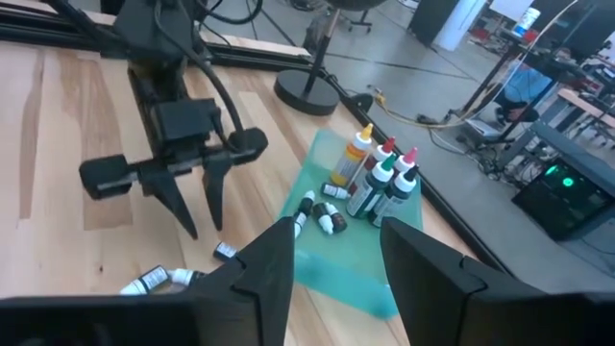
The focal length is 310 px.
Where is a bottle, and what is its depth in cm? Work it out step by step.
Pixel: (370, 190)
Endpoints: (353, 217), (391, 154)
Size in the image = sqrt((391 - 353)^2 + (217 - 154)^2) = 74 px
Actual size ≈ 11.3 cm
Distance from the camera = focal length * actual size / size in the image = 310 * 11.3 / 74 = 47.3 cm
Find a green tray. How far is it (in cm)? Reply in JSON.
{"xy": [349, 273], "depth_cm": 32.8}
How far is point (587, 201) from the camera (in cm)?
223.4
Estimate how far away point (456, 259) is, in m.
0.07
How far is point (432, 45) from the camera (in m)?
5.08
